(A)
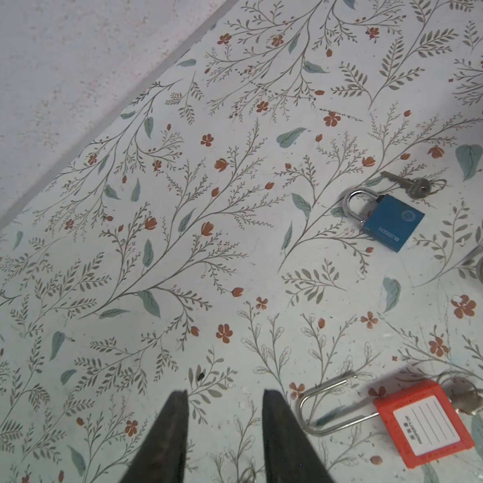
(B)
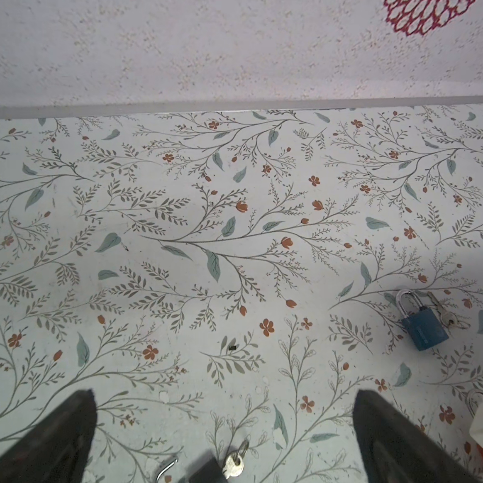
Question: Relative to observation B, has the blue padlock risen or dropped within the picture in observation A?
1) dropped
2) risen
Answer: 2

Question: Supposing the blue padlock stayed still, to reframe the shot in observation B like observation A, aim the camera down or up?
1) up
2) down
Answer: 2

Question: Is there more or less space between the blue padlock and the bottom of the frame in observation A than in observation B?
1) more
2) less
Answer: 1

